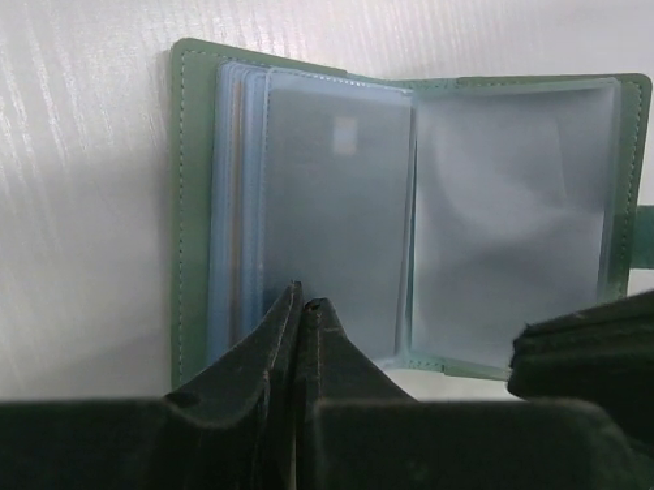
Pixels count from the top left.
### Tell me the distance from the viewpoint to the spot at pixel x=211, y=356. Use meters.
About 0.150 m.

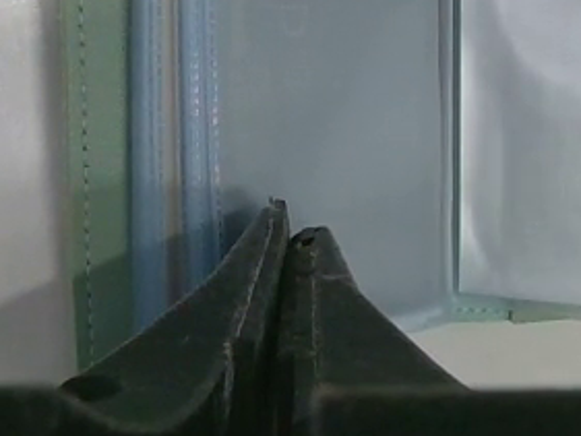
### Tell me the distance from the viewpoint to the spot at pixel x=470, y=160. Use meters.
About 0.173 m.

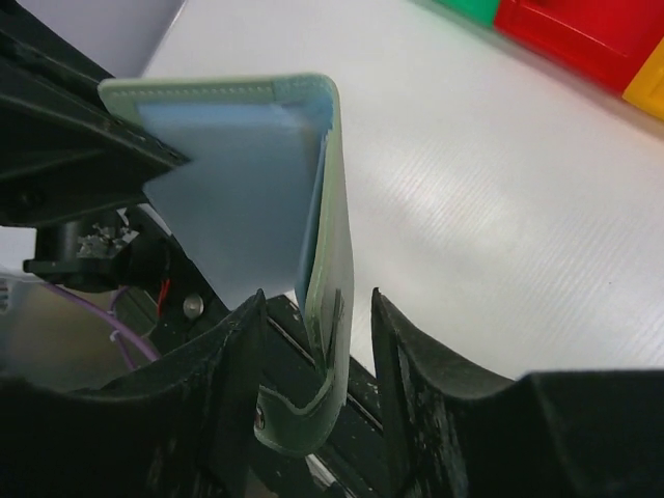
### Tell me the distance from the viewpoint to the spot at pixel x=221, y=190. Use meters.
About 0.155 m.

